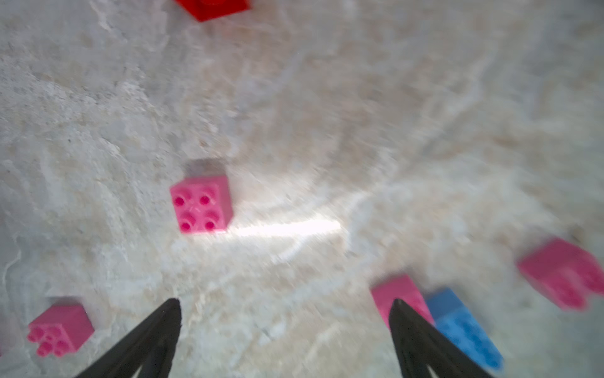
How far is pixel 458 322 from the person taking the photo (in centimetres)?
14.9

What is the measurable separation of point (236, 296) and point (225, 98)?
141mm

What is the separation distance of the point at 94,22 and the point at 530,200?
0.285 meters

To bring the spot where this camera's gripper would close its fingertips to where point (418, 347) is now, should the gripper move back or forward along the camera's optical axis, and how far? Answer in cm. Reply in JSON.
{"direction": "back", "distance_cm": 2.0}

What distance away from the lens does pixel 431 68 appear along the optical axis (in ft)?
0.390

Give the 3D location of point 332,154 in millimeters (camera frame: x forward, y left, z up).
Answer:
(136, -28, 21)

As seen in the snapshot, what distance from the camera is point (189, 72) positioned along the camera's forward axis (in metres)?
0.124

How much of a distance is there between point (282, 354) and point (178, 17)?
247mm

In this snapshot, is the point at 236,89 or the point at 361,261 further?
the point at 361,261

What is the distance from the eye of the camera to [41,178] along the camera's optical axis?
0.149 meters

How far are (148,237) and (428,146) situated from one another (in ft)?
0.669

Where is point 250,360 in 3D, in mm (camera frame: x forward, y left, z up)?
(196, 36, -148)

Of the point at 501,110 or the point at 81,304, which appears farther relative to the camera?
the point at 81,304

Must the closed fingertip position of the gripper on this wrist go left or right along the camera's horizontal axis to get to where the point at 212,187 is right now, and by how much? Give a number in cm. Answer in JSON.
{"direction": "left", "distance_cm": 4.6}

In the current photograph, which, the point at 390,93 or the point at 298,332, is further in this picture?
the point at 298,332

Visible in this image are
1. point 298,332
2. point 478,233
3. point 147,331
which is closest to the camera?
point 147,331

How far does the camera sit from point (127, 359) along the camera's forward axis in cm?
6.5

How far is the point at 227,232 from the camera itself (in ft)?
0.511

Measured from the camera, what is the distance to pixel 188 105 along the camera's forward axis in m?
0.130

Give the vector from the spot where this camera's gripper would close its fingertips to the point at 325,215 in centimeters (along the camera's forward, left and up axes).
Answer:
(5.3, -2.5, 3.3)

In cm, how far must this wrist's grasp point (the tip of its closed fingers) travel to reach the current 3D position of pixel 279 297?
8.4

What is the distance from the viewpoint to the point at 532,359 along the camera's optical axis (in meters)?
0.181

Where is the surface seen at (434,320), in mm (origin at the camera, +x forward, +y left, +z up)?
(150, -103, -86)

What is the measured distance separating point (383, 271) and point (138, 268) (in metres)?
0.192

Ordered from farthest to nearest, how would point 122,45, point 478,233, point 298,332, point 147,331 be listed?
point 298,332, point 478,233, point 122,45, point 147,331

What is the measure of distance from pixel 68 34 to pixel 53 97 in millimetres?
37

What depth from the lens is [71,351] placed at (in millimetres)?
176
